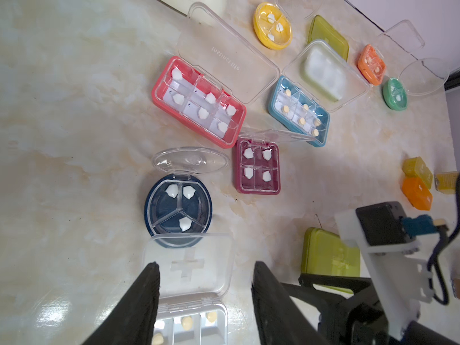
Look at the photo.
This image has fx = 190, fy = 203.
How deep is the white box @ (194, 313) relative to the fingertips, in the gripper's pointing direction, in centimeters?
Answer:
5.2 centimeters
